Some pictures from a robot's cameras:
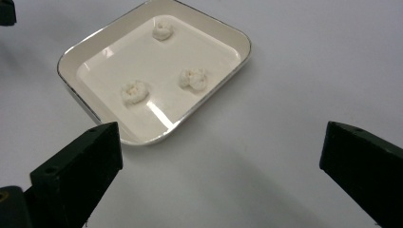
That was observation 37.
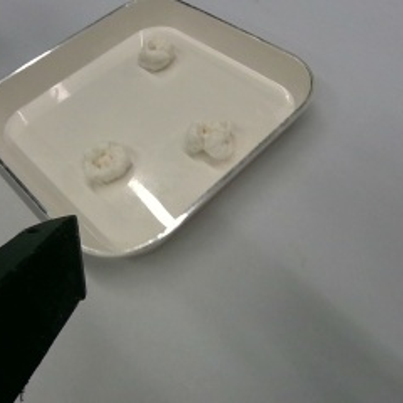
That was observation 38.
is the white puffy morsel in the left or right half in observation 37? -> Left.
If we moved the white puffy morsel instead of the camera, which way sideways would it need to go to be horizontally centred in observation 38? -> Right.
